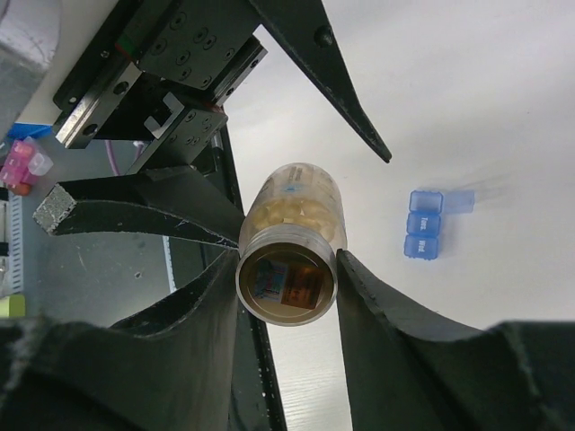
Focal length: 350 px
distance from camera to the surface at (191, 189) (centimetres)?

It's 19.8 centimetres away.

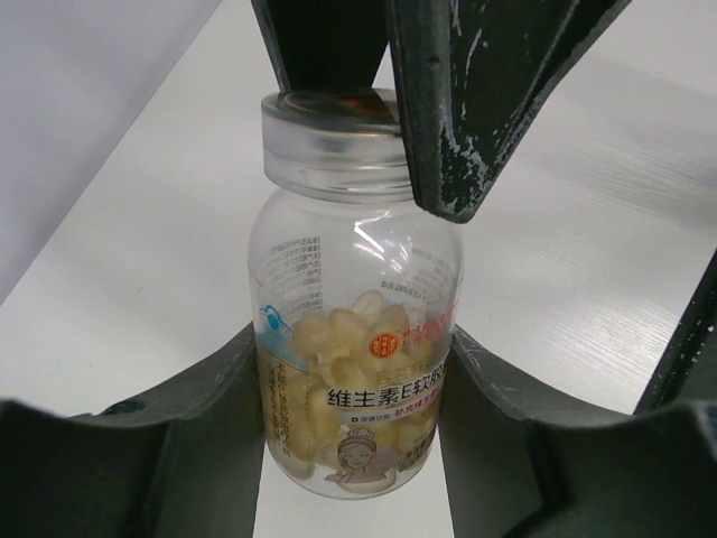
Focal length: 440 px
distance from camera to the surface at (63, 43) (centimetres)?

It's 48.7 centimetres away.

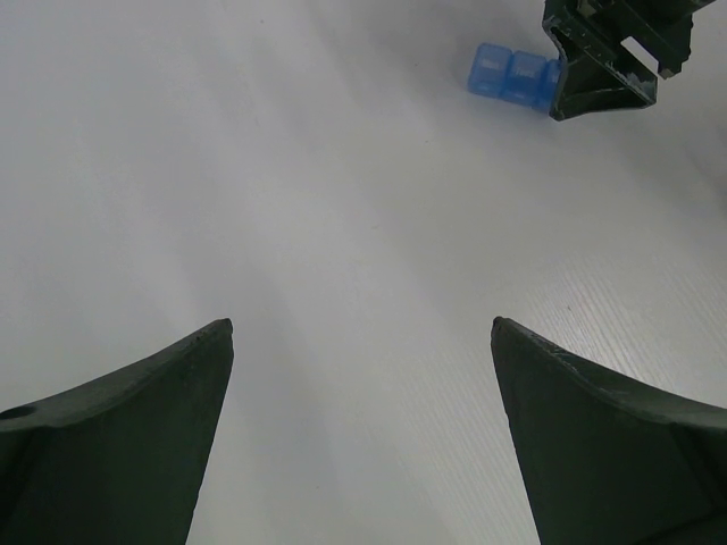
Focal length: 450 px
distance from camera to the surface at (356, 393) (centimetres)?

It's 33.3 centimetres away.

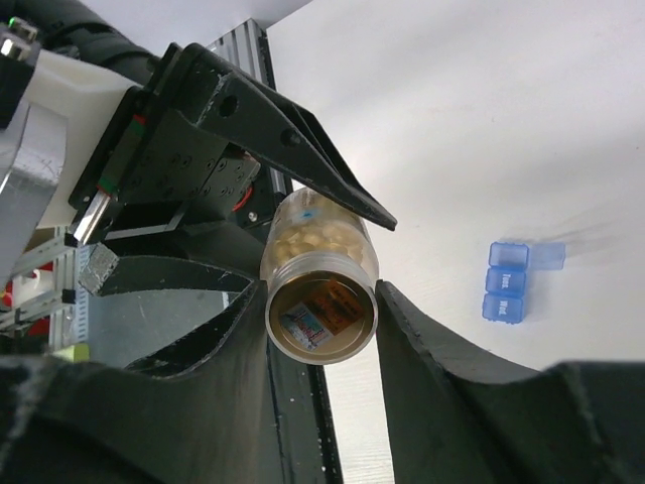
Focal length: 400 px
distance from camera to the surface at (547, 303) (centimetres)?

It's 41.7 centimetres away.

